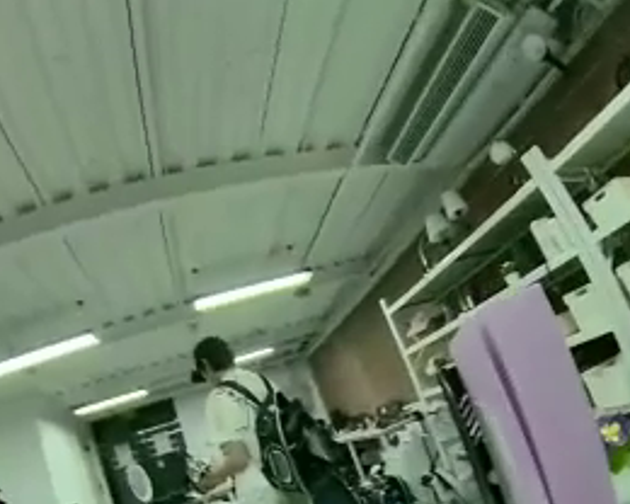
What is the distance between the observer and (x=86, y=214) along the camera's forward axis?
85.58 inches

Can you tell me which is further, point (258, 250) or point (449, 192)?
point (258, 250)

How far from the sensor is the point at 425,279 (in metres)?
3.106

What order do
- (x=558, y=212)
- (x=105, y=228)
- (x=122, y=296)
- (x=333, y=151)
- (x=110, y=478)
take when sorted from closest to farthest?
(x=558, y=212), (x=105, y=228), (x=333, y=151), (x=122, y=296), (x=110, y=478)

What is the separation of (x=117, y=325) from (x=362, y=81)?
3.448 m

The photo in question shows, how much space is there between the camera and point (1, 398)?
11.535ft

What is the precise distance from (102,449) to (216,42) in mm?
4952

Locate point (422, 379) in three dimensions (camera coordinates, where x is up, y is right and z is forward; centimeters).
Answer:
(-120.6, 110.4, 346.9)

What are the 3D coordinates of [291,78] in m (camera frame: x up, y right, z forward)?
(1.080, -0.120, 2.325)

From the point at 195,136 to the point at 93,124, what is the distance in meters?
0.645

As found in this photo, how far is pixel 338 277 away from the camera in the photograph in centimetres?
464.0

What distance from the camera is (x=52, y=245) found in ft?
7.882

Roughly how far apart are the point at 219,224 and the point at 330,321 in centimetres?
258.2

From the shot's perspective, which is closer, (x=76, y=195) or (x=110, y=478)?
(x=76, y=195)

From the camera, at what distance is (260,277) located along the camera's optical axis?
4.372m

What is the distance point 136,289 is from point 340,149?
2.316 metres

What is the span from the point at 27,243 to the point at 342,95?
2.303 m

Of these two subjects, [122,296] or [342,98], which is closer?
[342,98]

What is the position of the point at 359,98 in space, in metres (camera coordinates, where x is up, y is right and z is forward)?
(1.084, 0.321, 2.669)

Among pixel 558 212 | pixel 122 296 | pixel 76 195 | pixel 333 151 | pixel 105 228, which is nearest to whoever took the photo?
pixel 558 212

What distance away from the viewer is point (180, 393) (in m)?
4.684

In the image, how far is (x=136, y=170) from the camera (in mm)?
2322

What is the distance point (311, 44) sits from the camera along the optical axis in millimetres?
2160
